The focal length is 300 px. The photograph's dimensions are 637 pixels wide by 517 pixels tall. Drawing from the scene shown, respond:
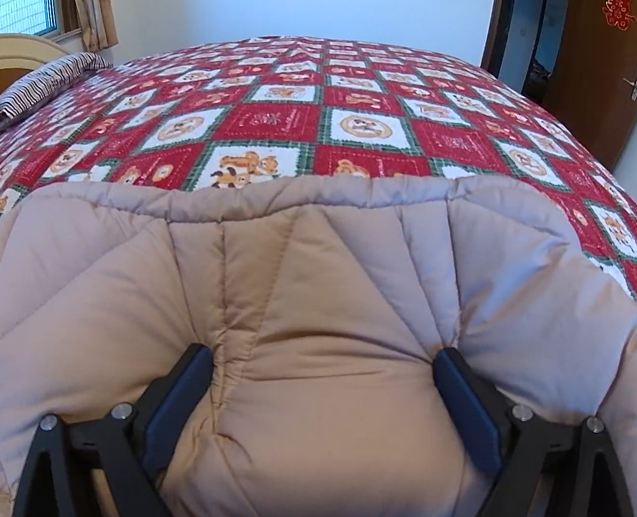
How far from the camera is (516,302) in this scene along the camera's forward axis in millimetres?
102

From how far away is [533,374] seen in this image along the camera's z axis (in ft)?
0.278

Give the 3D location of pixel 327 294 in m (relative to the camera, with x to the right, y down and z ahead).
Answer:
(0.003, 0.014, 0.114)

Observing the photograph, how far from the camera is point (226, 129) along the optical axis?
249 mm

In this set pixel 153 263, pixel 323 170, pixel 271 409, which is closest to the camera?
pixel 271 409

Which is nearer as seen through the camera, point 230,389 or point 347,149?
point 230,389

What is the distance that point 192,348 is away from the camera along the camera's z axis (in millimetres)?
105

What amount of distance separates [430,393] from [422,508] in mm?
43

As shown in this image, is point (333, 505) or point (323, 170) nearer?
point (333, 505)

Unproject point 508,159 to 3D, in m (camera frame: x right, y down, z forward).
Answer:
(0.201, -0.107, 0.255)

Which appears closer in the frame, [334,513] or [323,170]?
[334,513]

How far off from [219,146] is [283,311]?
0.177 metres

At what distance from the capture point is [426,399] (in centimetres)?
9.2

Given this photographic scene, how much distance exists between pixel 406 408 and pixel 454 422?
1.8 centimetres

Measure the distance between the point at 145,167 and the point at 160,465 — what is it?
9.04 inches

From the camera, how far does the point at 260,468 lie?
71 millimetres

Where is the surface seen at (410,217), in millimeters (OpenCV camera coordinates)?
(44, -20, 137)

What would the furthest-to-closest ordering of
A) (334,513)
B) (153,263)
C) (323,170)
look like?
1. (323,170)
2. (153,263)
3. (334,513)

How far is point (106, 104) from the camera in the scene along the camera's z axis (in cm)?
37.8

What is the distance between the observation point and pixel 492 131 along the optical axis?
1.007ft

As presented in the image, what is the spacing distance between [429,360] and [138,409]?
0.106 m

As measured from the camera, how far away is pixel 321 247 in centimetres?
12.5

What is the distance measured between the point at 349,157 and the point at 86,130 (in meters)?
0.386
